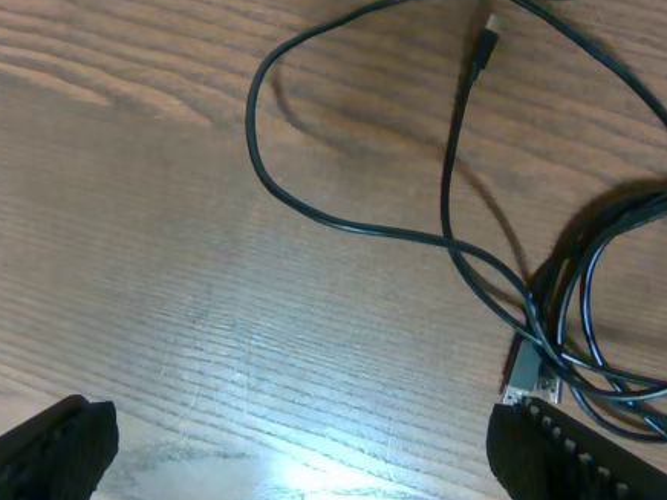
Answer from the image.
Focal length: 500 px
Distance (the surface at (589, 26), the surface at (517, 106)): 5.6 centimeters.
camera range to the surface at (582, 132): 27.5 centimeters.
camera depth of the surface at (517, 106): 27.5 centimeters.
